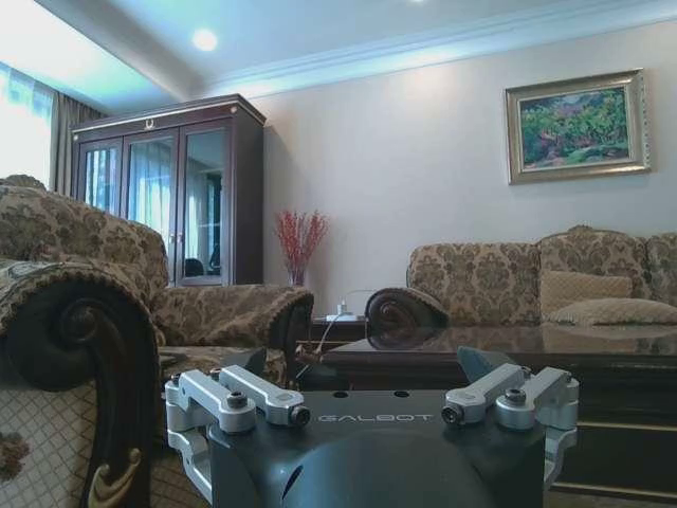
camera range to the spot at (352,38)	284 centimeters
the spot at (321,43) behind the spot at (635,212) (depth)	55 centimeters
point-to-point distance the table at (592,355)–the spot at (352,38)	281 centimeters
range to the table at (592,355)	60 centimeters
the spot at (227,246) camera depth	268 centimeters
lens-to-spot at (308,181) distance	298 centimeters
